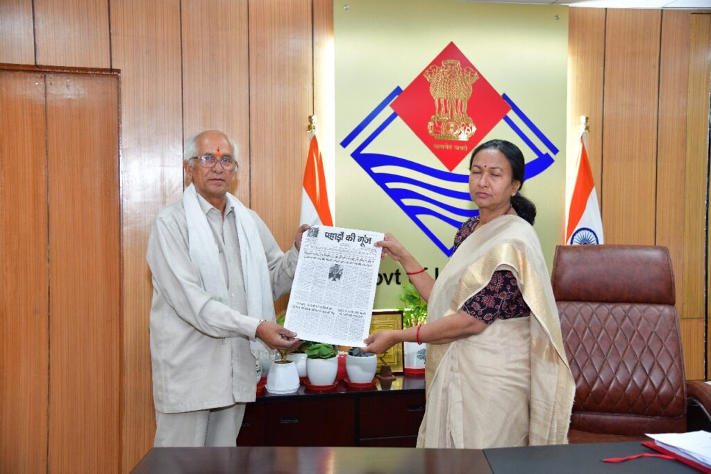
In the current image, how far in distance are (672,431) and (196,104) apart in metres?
2.82

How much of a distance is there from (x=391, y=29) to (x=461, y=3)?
17.8 inches

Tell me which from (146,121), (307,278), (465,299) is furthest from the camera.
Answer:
(146,121)

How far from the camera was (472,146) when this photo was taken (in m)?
3.37

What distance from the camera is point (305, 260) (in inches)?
92.4

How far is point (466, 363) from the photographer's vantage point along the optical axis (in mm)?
1995

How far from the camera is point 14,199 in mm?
3074

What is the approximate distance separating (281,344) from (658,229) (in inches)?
101

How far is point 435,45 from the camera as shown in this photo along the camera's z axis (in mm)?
3316

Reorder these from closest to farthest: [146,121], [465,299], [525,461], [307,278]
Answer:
[525,461]
[465,299]
[307,278]
[146,121]

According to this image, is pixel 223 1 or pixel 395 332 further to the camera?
pixel 223 1

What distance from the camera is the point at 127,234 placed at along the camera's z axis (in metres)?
3.06

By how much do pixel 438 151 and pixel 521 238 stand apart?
1485mm

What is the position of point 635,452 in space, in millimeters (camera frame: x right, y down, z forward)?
(666, 511, 1363)

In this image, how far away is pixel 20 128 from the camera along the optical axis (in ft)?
10.1

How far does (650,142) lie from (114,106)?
3144mm

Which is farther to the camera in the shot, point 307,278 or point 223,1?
point 223,1

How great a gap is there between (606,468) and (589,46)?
2.89 metres

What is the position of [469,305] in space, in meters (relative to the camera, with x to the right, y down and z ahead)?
(0.39, 0.23, 1.95)

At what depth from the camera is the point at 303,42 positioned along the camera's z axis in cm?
320

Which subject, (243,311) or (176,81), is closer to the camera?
(243,311)

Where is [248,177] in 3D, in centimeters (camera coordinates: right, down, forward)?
(-59, -33, 318)

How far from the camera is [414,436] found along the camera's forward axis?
2902 millimetres
